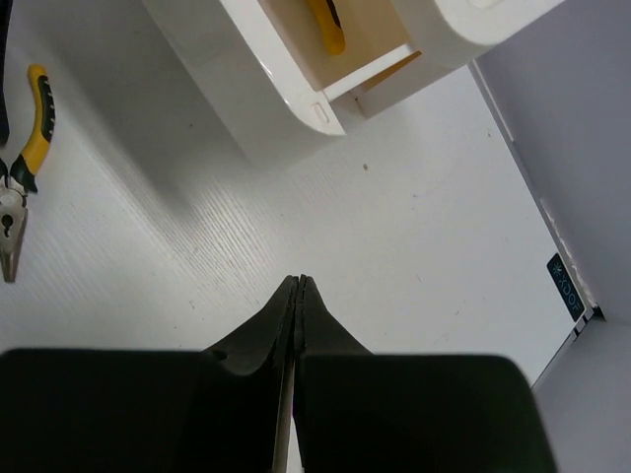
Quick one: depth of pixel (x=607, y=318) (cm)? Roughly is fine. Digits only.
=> 62
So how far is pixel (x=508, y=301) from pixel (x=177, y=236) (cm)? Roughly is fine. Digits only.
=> 43
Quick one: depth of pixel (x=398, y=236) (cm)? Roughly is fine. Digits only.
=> 45
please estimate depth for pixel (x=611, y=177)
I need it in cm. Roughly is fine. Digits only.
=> 48
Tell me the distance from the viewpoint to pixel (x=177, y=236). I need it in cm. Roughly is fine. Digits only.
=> 34
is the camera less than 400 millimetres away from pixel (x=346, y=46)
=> Yes
